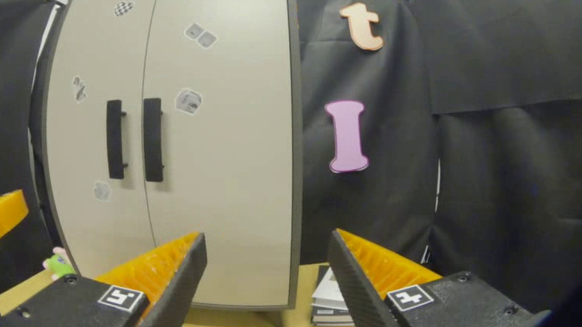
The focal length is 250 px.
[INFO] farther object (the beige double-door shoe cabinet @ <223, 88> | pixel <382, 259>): The beige double-door shoe cabinet @ <223, 88>.
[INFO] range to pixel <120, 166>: 34.3 centimeters.
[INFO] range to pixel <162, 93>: 35.4 centimeters.
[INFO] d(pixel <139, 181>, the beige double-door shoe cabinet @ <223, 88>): 23.6 centimeters.
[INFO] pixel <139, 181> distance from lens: 37.5 centimeters.
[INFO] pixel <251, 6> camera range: 34.6 centimeters.
